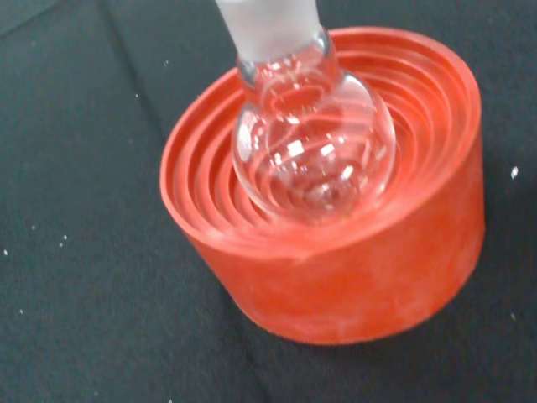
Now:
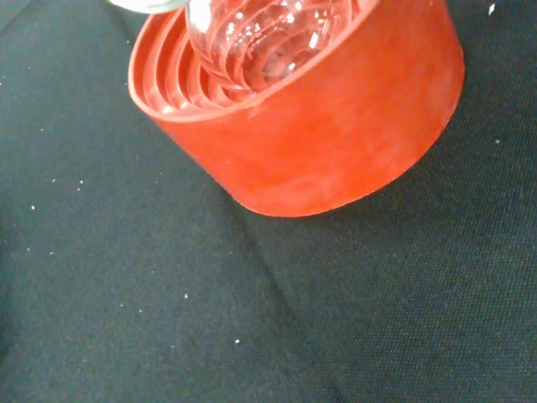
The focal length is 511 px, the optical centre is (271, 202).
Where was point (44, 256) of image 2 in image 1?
[12, 312]
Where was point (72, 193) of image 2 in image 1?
[53, 248]
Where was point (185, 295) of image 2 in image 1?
[170, 401]
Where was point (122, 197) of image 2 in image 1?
[110, 267]
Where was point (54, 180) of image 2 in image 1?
[33, 227]
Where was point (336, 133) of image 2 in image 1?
[370, 288]
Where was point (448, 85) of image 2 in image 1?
[472, 248]
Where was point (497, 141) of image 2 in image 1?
[513, 316]
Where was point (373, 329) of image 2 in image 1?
out of view
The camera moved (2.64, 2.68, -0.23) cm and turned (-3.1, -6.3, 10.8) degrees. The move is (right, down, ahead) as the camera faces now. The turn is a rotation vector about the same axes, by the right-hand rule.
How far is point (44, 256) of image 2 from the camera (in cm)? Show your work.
In image 1: (12, 312)
Lens distortion: small
With the camera's turn undone = (12, 312) rotated by (3.1, 6.3, -10.8) degrees = (102, 318)
Disparity in y = 318 - 256 = 62 px
Pixels from centre = 318 - 202 = 116 px
Depth = (focal length * move down - pixels from centre * move ahead) / disparity = (511 * 2.68 - 116 * (-0.23)) / 62 = (1369.48 - (-26.68)) / 62 = 1396.16 / 62 = 22.5 cm
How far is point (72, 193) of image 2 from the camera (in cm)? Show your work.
In image 1: (53, 248)
Lens distortion: small
With the camera's turn undone = (53, 248) rotated by (3.1, 6.3, -10.8) degrees = (127, 252)
Disparity in y = 252 - 193 = 59 px
Pixels from centre = 252 - 202 = 50 px
Depth = (focal length * move down - pixels from centre * move ahead) / disparity = (511 * 2.68 - 50 * (-0.23)) / 59 = (1369.48 - (-11.5)) / 59 = 1380.98 / 59 = 23.4 cm
